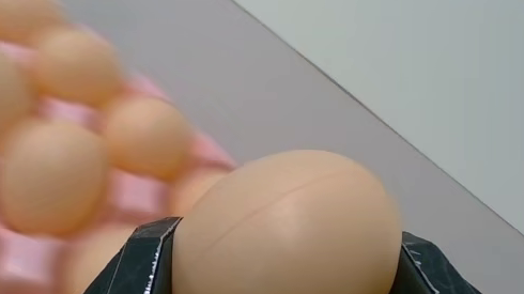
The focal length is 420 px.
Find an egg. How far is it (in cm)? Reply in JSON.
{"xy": [284, 253], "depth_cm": 6.9}
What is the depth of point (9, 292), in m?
0.132
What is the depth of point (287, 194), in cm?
7.3
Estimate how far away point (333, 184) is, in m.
0.075
